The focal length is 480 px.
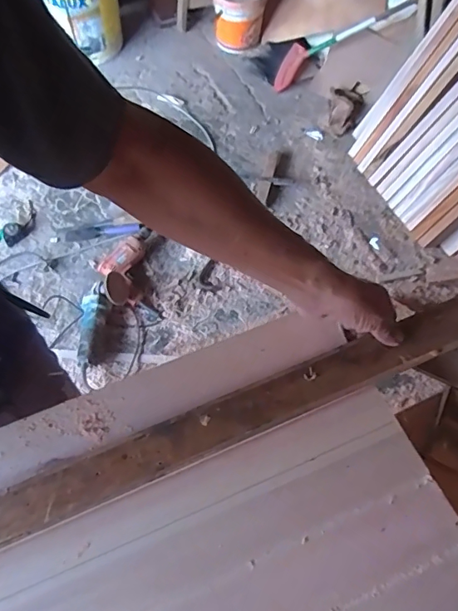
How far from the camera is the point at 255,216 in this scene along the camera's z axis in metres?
0.453

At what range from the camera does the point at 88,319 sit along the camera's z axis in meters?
1.313

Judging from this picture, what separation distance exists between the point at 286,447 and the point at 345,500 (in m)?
0.078

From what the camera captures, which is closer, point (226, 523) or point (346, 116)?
point (226, 523)

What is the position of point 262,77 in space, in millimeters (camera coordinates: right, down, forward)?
(121, -850, 1847)

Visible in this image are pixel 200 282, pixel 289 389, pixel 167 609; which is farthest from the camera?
pixel 200 282

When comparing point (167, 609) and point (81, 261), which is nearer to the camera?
point (167, 609)

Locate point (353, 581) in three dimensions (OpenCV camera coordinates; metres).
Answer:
(0.119, 0.264, 0.446)

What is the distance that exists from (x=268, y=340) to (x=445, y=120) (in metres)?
1.184

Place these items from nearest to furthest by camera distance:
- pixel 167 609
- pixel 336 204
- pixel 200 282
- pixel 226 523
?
pixel 167 609, pixel 226 523, pixel 200 282, pixel 336 204

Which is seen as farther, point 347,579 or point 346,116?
point 346,116

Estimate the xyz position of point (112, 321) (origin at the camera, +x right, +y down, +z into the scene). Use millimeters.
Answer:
(-341, 49, 1374)

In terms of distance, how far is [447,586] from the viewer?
1.457 ft

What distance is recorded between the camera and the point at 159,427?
1.623ft

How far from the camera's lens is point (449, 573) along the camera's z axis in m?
0.450

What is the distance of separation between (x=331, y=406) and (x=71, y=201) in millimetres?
1303

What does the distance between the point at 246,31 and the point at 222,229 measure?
5.483 ft

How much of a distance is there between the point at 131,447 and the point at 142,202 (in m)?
0.246

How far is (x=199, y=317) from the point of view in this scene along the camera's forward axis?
1397 millimetres

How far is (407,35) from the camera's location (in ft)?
5.498

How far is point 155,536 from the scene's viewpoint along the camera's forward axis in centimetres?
45.7

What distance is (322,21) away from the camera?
6.003 ft

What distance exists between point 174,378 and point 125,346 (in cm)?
83.9
